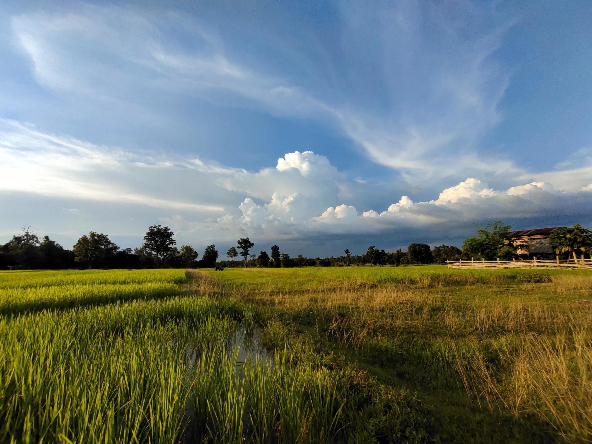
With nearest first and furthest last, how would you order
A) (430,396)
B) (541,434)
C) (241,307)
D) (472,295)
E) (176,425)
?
(176,425) < (541,434) < (430,396) < (241,307) < (472,295)

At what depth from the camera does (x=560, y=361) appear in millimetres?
4074

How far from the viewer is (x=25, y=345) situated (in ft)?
12.3

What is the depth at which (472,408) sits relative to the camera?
3197mm

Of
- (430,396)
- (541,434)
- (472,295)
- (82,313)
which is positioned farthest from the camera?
(472,295)

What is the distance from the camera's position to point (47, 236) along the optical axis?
66.4 meters

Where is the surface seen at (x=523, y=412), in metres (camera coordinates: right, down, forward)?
(2.98, 2.49, 3.08)

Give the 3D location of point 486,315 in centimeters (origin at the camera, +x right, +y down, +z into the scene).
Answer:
(573, 282, 709)

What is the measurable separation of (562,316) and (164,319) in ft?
40.3

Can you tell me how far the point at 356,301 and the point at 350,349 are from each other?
4919 mm

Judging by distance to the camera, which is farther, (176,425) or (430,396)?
(430,396)

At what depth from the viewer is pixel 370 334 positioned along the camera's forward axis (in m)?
6.20

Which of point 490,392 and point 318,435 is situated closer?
point 318,435

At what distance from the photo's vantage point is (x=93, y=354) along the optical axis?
3680mm

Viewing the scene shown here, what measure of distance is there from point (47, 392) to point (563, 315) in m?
12.2

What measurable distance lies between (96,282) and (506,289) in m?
24.9

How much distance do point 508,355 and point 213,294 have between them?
1170cm

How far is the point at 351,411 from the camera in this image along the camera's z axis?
9.80 ft

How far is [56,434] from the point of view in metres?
1.91

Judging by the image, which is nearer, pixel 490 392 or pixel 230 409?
pixel 230 409

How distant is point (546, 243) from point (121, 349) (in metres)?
66.9

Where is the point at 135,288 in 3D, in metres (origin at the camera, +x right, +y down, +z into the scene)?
(-8.09, 3.34, 11.86)

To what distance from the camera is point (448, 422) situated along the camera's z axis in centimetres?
291
